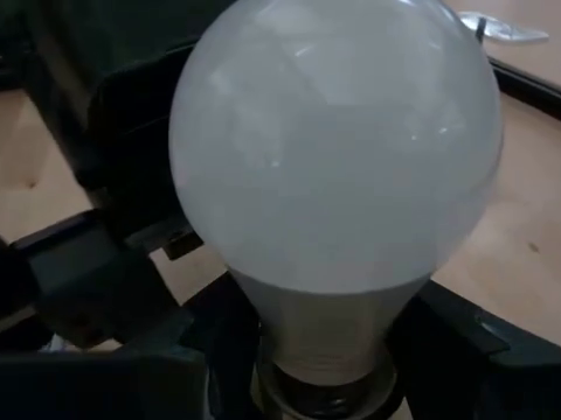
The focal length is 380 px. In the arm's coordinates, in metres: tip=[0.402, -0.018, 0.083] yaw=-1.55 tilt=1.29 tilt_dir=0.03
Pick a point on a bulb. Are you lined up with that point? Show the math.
Bulb: at (336, 128)
Going straight down, the gripper lands at: (317, 416)
Offset right in the image ≈ -0.001 m
Offset up in the image ≈ -0.026 m, after correcting for the viewing angle (in raw pixels, the point is above the landing spot)
Image right, in the arm's axes = (cos(yaw), sin(yaw)) = (cos(-1.55), sin(-1.55)) = (0.021, -1.000)
Image up, in the arm's axes = (-sin(yaw), cos(yaw)) = (1.000, 0.021)
Move = offset right * image right + offset up * image up = -0.001 * (0.021, -1.000) + (-0.026) * (1.000, 0.021) = (-0.026, 0.000) m
New position = tip + move = (0.402, -0.018) + (-0.026, 0.000) = (0.376, -0.018) m
Length of the move = sqrt((-0.026)^2 + 0.000^2) = 0.026 m
Lined up (within 0.02 m)? 0.026 >= 0.02, so no
